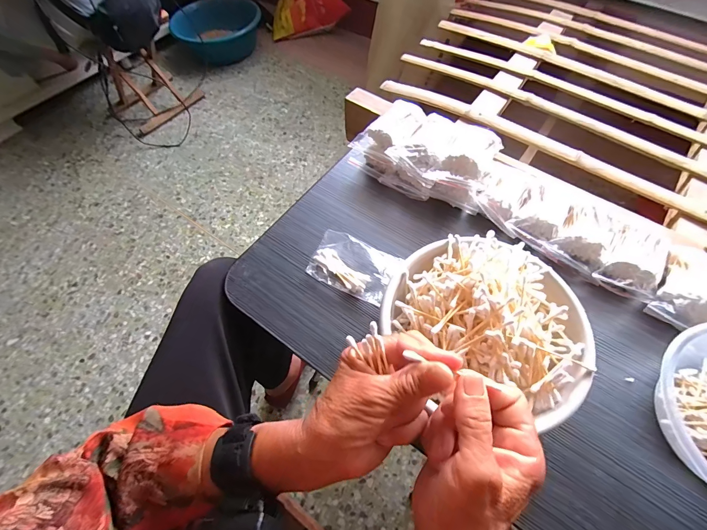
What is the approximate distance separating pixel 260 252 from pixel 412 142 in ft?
0.82

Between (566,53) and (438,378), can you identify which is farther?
(566,53)

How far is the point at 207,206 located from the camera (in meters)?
1.11

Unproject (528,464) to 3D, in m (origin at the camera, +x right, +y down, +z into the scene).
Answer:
(0.109, 0.125, 0.204)

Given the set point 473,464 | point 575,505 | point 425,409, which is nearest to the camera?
point 473,464

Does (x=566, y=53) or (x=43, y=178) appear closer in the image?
(x=566, y=53)

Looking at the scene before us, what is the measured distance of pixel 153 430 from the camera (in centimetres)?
27.6

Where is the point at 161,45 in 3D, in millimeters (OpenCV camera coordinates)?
(-857, -981, 1458)

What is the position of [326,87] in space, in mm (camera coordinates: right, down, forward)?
(-114, -749, 1375)

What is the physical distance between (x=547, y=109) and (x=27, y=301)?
4.563 ft

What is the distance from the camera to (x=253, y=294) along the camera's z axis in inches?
15.76

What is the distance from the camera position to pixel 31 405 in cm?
81.1

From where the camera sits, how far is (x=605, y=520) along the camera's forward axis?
0.942 ft

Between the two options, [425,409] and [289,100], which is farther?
[289,100]

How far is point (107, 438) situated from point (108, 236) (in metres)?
1.02

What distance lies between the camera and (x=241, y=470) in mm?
237

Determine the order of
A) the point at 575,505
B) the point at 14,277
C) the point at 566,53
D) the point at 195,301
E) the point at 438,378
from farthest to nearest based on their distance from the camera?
the point at 14,277 → the point at 566,53 → the point at 195,301 → the point at 575,505 → the point at 438,378

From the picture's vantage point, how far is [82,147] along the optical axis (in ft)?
4.15

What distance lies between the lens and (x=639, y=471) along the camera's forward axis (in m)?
0.30

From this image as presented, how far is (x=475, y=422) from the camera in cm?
20.3

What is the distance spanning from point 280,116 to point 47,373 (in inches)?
44.03

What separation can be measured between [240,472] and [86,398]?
2.792 ft

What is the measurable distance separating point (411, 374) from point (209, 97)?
154.9 centimetres
